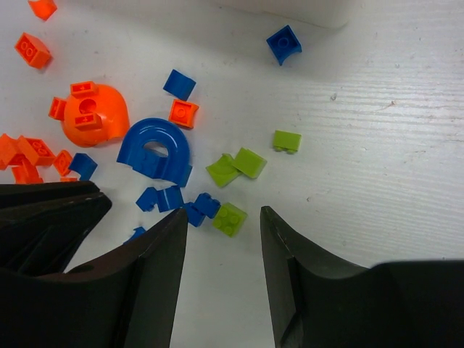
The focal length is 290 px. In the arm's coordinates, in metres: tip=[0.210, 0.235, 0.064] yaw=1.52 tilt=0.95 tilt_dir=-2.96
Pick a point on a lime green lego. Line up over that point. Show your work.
Lime green lego: pixel (229, 219)
Where the gripper would land: (246, 207)
Error right in the image ~ -0.009 m
Error up in the image ~ -0.006 m
Image right, in the arm's axes = (cos(yaw), sin(yaw)) = (cos(1.52), sin(1.52)) = (0.051, 0.999)
Image up, in the arm's axes = (-sin(yaw), cos(yaw)) = (-0.999, 0.051)
Move = error right * image right + error up * image up = -0.009 * (0.051, 0.999) + (-0.006) * (-0.999, 0.051) = (0.006, -0.009) m
New position = tip + move = (0.210, 0.235) + (0.006, -0.009) = (0.216, 0.226) m
Length of the move = sqrt(0.006**2 + (-0.009)**2) = 0.011 m
Lined up already (within 0.02 m)? 0.011 < 0.02, so yes
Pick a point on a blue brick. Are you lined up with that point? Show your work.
Blue brick: pixel (179, 85)
Where the gripper would land: (246, 207)
Error right in the image ~ -0.043 m
Error up in the image ~ 0.084 m
Image right, in the arm's axes = (cos(yaw), sin(yaw)) = (cos(1.52), sin(1.52)) = (0.051, 0.999)
Image up, in the arm's axes = (-sin(yaw), cos(yaw)) = (-0.999, 0.051)
Move = error right * image right + error up * image up = -0.043 * (0.051, 0.999) + 0.084 * (-0.999, 0.051) = (-0.086, -0.039) m
New position = tip + move = (0.210, 0.235) + (-0.086, -0.039) = (0.124, 0.196) m
Length of the move = sqrt((-0.086)**2 + (-0.039)**2) = 0.094 m
Lined up (within 0.02 m)? 0.094 >= 0.02, so no
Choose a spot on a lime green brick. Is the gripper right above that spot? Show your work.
Lime green brick: pixel (221, 170)
Where the gripper would land: (246, 207)
Error right in the image ~ -0.013 m
Error up in the image ~ 0.024 m
Image right, in the arm's axes = (cos(yaw), sin(yaw)) = (cos(1.52), sin(1.52)) = (0.051, 0.999)
Image up, in the arm's axes = (-sin(yaw), cos(yaw)) = (-0.999, 0.051)
Move = error right * image right + error up * image up = -0.013 * (0.051, 0.999) + 0.024 * (-0.999, 0.051) = (-0.025, -0.012) m
New position = tip + move = (0.210, 0.235) + (-0.025, -0.012) = (0.185, 0.223) m
Length of the move = sqrt((-0.025)**2 + (-0.012)**2) = 0.028 m
Lined up (within 0.02 m)? 0.028 >= 0.02, so no
